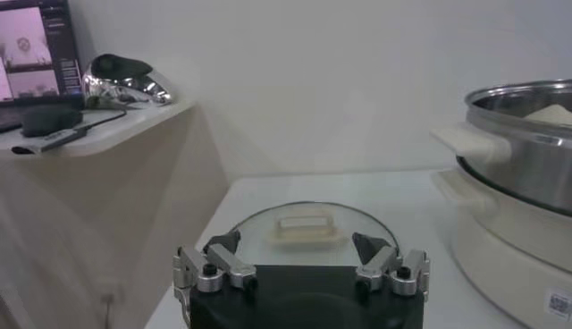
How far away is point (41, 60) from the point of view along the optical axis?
2.180ft

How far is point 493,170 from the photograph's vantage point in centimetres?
29.2

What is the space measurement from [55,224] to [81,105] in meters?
0.47

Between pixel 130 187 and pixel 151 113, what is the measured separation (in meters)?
0.34

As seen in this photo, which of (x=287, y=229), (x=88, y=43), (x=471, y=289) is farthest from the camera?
(x=88, y=43)

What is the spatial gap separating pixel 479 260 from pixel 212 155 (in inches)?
23.14

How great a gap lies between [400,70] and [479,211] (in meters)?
0.39

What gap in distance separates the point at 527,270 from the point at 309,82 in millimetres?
493

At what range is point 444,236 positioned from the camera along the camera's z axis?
0.46m

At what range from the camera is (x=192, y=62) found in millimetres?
655

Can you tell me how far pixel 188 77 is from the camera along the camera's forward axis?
0.67m

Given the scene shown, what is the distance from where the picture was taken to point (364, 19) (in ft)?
1.91

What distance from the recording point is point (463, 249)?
37.8 centimetres

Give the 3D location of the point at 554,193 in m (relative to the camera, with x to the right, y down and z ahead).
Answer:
(0.225, 0.023, 0.245)

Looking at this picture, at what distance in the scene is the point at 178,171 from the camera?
2.510ft

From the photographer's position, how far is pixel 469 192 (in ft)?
1.04

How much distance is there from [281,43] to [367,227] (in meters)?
0.41

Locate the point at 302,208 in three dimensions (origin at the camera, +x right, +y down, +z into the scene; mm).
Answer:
(29, 83, 566)

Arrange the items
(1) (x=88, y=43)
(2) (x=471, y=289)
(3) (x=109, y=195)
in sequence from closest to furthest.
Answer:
(2) (x=471, y=289) → (1) (x=88, y=43) → (3) (x=109, y=195)

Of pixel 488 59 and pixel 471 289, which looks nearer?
pixel 471 289

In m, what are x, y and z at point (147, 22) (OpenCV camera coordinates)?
(-0.303, -0.310, 0.633)

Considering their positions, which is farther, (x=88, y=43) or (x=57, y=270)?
(x=57, y=270)

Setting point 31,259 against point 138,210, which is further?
point 31,259
